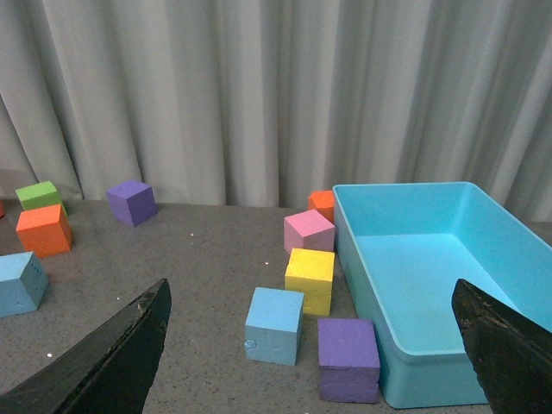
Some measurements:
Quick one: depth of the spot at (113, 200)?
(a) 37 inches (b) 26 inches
(b) 26 inches
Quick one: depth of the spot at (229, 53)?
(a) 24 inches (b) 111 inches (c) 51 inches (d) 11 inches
(a) 24 inches
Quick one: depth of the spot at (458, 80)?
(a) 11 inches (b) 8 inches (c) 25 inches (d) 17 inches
(c) 25 inches
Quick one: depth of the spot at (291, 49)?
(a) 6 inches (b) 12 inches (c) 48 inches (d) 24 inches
(d) 24 inches
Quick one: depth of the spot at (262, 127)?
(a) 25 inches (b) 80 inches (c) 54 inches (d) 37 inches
(a) 25 inches
